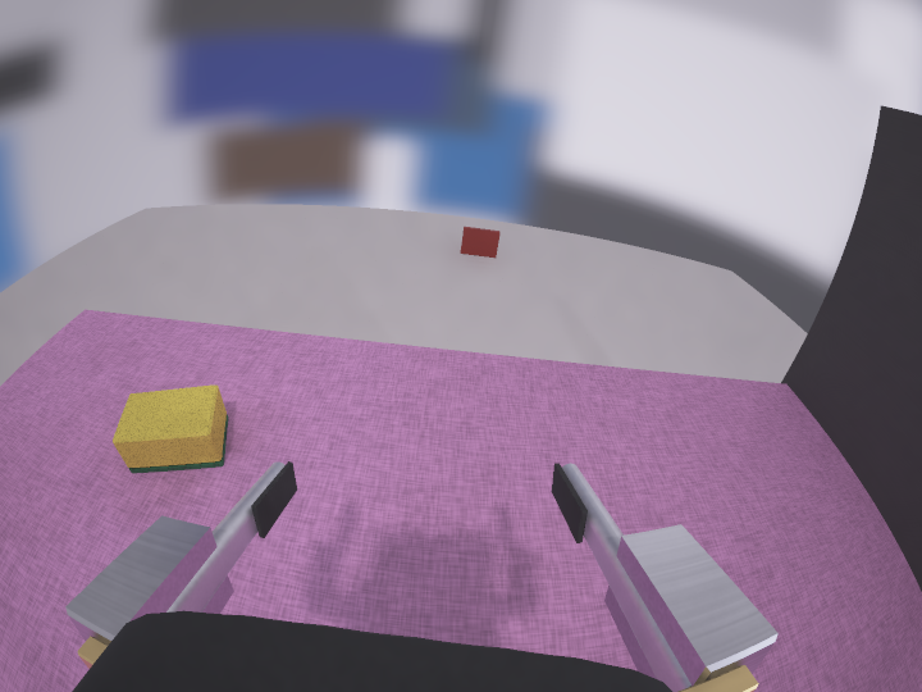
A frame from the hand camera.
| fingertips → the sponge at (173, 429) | 226 millimetres |
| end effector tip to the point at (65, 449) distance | 370 millimetres |
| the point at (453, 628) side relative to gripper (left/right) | right |
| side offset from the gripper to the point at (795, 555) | right: 325 millimetres |
